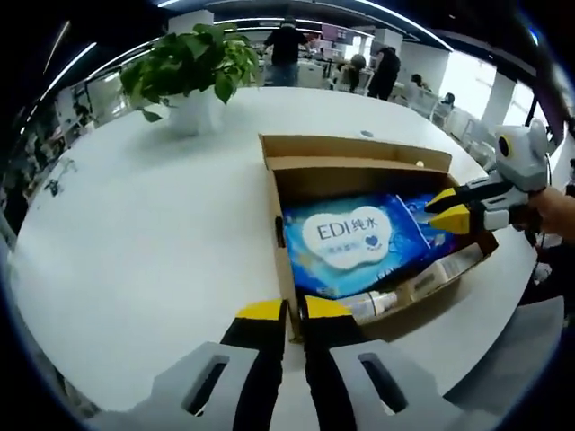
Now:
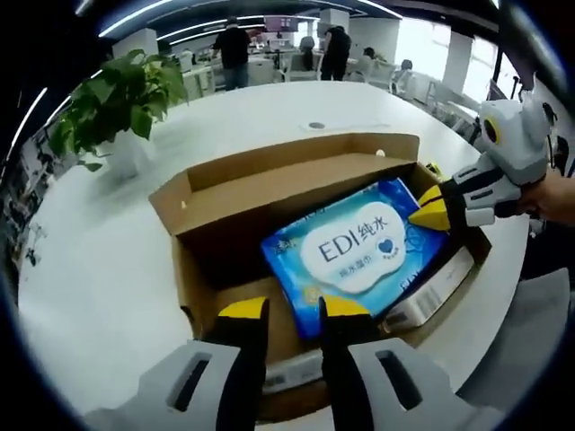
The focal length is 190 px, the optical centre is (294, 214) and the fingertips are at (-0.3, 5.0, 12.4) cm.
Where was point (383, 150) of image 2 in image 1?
[422, 161]
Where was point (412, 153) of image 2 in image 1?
[445, 166]
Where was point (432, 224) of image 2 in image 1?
[448, 226]
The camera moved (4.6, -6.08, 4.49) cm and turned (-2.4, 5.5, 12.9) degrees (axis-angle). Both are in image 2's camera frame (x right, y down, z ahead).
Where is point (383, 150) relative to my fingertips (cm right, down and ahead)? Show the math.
Match in image 1: (422, 161)
Lens distortion: too large to triangulate
Estimated depth ≈ 26.9 cm
Right of the camera ≈ 14.2 cm
Down from the camera ≈ -10.2 cm
From the fingertips = (right, down, depth) - fingertips = (14.2, -10.2, 26.9) - (-0.3, 5.0, 12.4) = (14.5, -15.2, 14.5) cm
Between the fingers? no
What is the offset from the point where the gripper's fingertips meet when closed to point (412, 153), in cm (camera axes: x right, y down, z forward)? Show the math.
Match in image 1: (445, 166)
Lens distortion: too large to triangulate
Estimated depth ≈ 21.8 cm
Right of the camera ≈ 16.5 cm
Down from the camera ≈ -8.5 cm
From the fingertips = (right, down, depth) - fingertips = (16.5, -8.5, 21.8) - (-0.3, 5.0, 12.4) = (16.8, -13.5, 9.4) cm
Between the fingers? no
